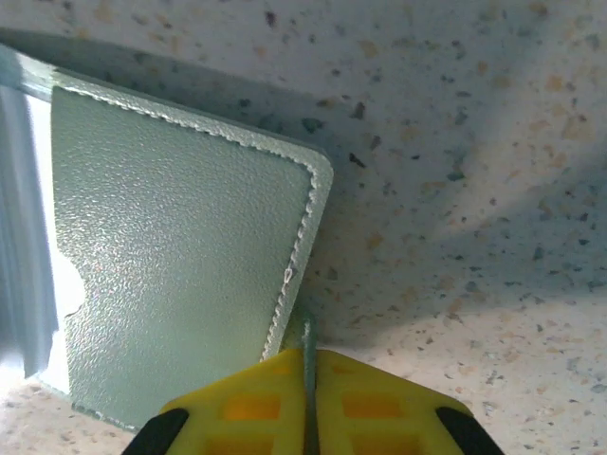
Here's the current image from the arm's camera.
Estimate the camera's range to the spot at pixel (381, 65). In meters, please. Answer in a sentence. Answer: Relative to the camera, the spot at pixel (381, 65) sits at a depth of 0.070 metres.
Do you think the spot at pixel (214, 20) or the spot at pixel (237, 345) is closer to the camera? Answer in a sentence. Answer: Looking at the spot at pixel (214, 20) and the spot at pixel (237, 345), what sits nearer the lens is the spot at pixel (214, 20).
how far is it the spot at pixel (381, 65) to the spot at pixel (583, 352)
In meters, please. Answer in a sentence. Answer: The spot at pixel (381, 65) and the spot at pixel (583, 352) sit about 0.084 metres from each other.
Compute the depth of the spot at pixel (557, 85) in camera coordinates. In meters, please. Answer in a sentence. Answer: In this image, the depth of the spot at pixel (557, 85) is roughly 0.067 metres.
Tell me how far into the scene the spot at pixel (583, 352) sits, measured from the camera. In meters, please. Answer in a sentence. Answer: From where the picture was taken, the spot at pixel (583, 352) is about 0.090 metres away.
